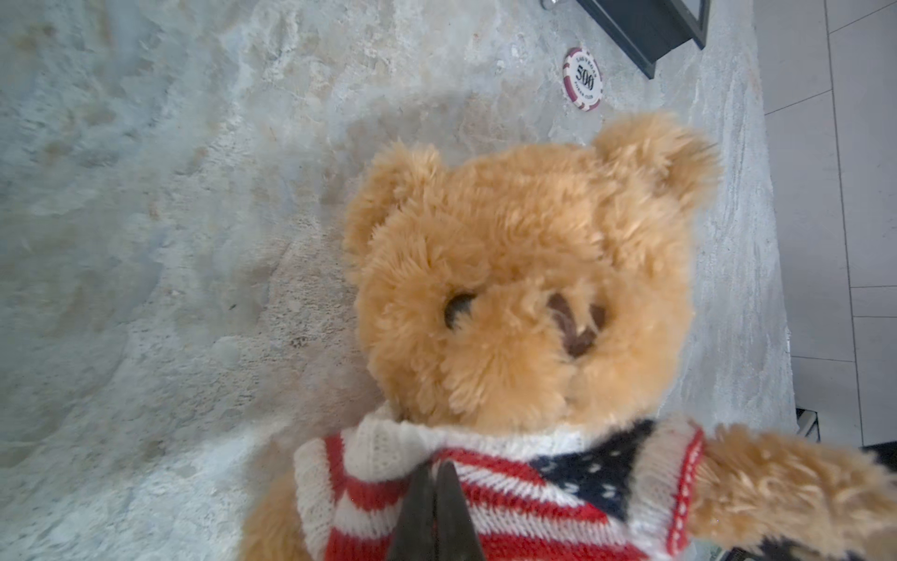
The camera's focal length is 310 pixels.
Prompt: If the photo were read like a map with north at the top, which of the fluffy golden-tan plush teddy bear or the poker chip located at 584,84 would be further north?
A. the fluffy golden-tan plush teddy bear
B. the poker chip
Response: B

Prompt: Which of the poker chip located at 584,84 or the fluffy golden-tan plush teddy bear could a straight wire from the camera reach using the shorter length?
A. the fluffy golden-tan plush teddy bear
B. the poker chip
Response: A

